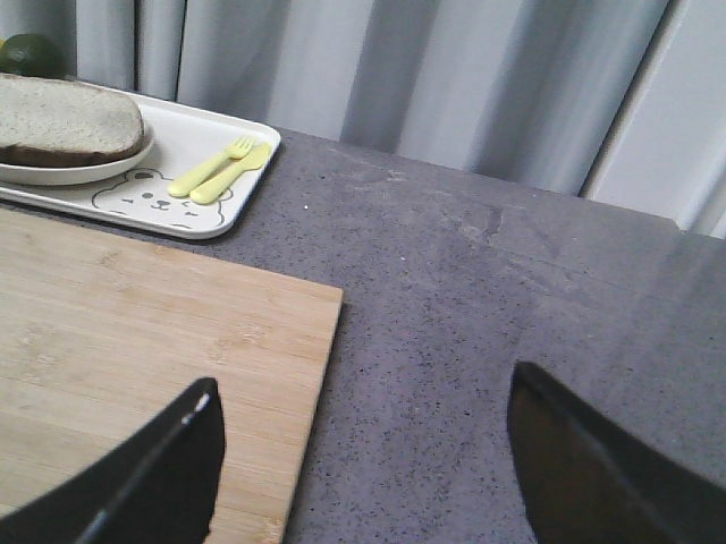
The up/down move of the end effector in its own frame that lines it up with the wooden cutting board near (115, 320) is 9.3 cm down.
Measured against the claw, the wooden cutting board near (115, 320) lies left.
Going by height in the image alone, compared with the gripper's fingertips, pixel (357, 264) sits higher.
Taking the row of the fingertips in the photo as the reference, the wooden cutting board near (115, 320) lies above it.
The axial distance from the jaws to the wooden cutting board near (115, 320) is 22.6 cm.
